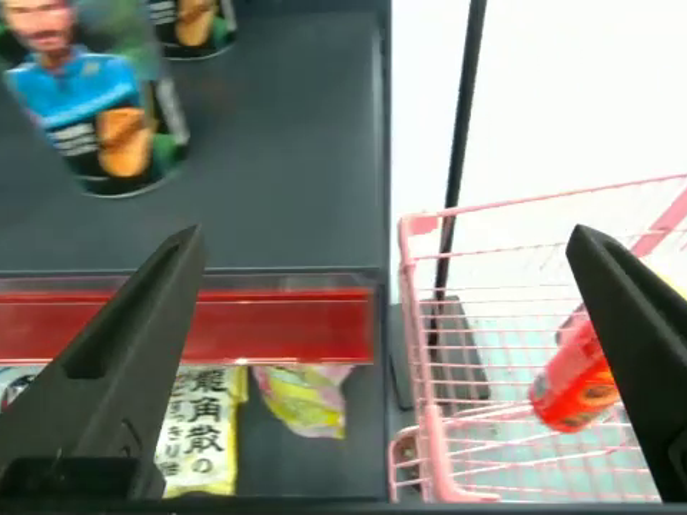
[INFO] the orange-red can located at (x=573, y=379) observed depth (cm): 42.4
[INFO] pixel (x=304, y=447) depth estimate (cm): 55.9
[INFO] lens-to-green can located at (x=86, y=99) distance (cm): 19.7
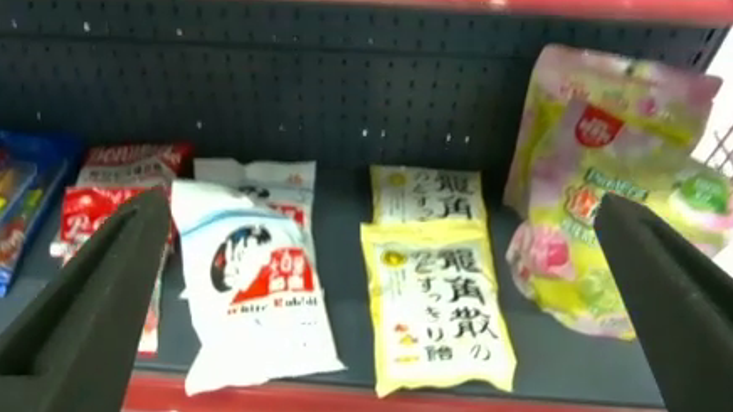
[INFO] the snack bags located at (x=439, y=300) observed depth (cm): 53.3
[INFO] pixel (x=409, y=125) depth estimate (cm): 63.5
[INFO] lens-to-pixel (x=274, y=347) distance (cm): 47.3
